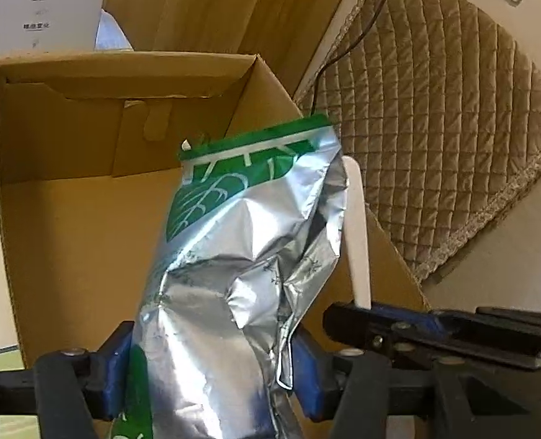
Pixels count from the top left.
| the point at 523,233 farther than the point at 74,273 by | 13.2 in |
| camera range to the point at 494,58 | 22.9 in |
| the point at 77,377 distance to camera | 3.6 in |
